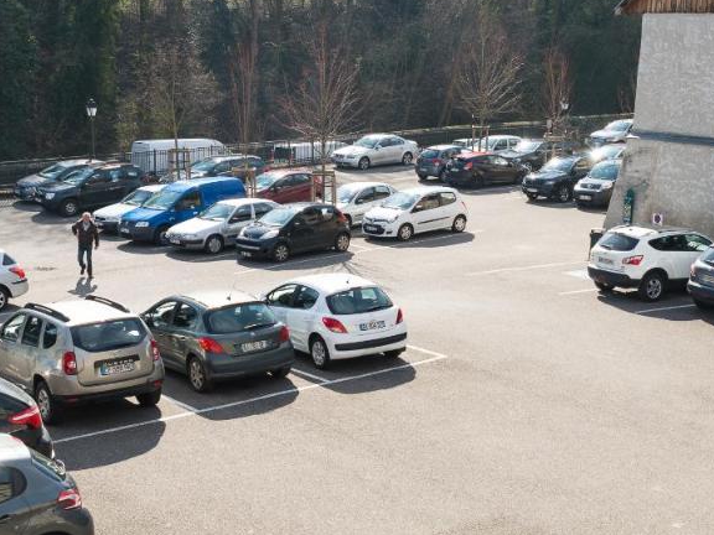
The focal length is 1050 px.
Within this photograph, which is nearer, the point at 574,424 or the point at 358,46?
the point at 574,424

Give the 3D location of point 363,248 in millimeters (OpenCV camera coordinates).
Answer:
(207, -525, 28837)

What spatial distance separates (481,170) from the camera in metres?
38.9

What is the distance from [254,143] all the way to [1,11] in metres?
12.2

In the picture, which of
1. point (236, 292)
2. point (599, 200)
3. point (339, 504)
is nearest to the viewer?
point (339, 504)

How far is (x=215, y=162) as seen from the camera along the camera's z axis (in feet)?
125

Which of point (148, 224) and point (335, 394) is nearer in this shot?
point (335, 394)

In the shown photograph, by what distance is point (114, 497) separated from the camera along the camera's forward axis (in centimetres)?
1195

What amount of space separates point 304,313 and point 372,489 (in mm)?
5818

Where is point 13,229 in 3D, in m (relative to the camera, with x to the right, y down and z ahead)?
(-10.46, -1.15, 32.75)

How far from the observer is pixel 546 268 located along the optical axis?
83.1 feet

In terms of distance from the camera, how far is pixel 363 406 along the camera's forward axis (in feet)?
50.2

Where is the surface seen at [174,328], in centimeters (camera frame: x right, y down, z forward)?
(-286, 97, 1670)

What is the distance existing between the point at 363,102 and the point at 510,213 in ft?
77.3

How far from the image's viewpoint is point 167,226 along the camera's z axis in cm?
2973

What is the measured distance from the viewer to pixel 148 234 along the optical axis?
2931 centimetres

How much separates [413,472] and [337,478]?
92 cm

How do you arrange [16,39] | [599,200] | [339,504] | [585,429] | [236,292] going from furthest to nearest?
[16,39] → [599,200] → [236,292] → [585,429] → [339,504]

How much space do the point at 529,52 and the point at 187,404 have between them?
49329mm

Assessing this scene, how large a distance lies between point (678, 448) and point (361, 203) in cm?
1937

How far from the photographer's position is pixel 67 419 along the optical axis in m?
14.8

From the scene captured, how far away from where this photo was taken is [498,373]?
1669 centimetres
